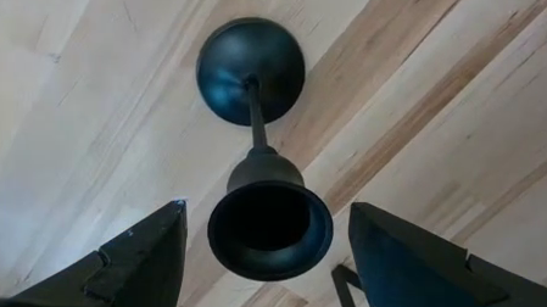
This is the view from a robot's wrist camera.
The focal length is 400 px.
Is the point at <27, 249> or is the point at <364, 27> the farther one from the camera? Reply in plain English.

Depth comparison of the point at <27, 249> and the point at <364, 27>: the farther is the point at <27, 249>.

Give me the depth of the point at <540, 249>. Report lengths in m. Reply in plain English.

The z-distance from the camera to the point at <540, 249> is 0.34 meters.

How far does the point at <319, 149> lie from the point of view of this shot? Report lengths in m. Reply in plain English.

From the lens, the point at <319, 149> is about 0.28 meters away.

